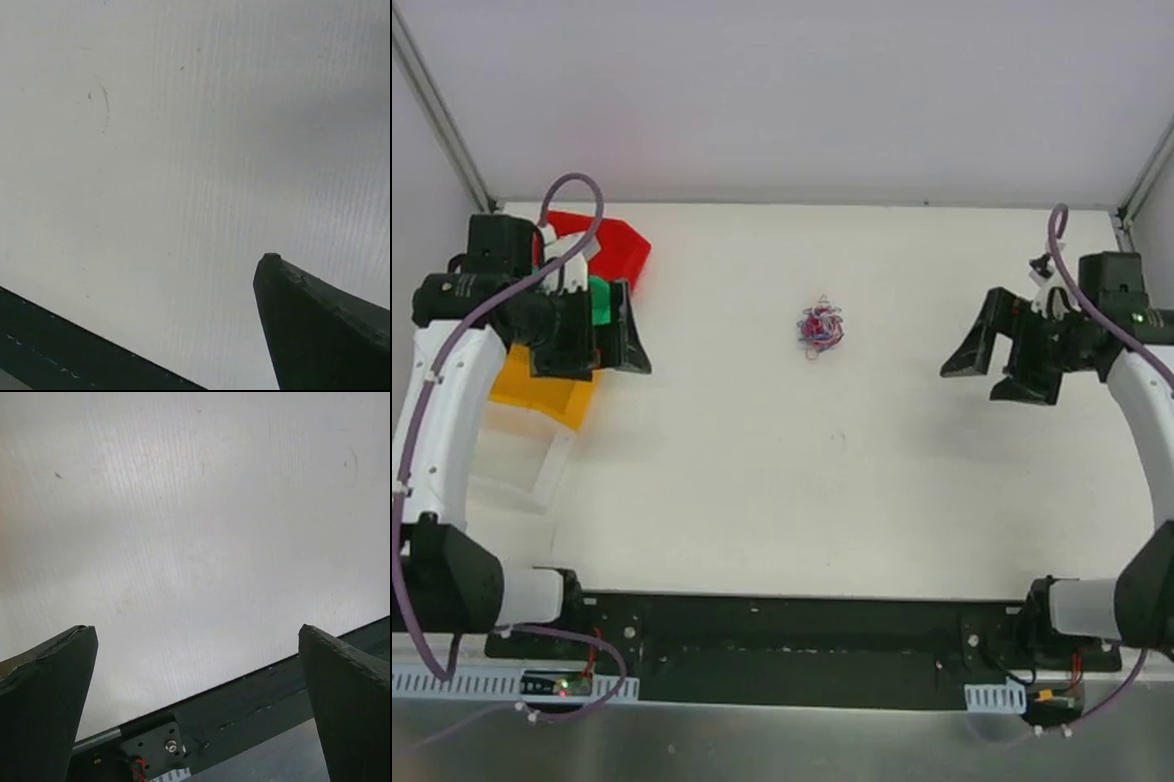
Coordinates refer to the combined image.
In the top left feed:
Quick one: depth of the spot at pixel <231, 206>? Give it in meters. It's roughly 0.325 m from the lens.
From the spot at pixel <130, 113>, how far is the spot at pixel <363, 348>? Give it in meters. About 0.283 m apart.
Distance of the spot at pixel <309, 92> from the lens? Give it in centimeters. The depth is 27.9 cm.
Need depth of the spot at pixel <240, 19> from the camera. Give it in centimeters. 28.4 cm.
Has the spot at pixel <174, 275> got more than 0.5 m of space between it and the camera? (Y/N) N.
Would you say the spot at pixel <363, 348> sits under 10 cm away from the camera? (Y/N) Y.
